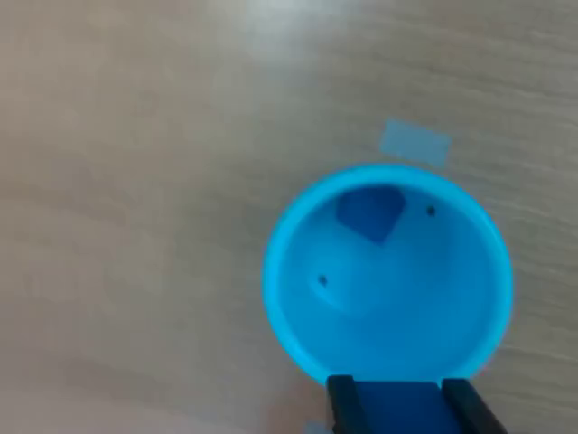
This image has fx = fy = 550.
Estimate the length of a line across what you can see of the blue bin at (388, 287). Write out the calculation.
Real size ≈ 9.7 cm
Opposite edges: (263, 275), (511, 271)
Size in pixels = √((511 − 263)² + (275 − 271)²) = 248 px
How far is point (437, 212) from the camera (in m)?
0.279
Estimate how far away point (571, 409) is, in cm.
30.5
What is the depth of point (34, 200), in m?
0.313
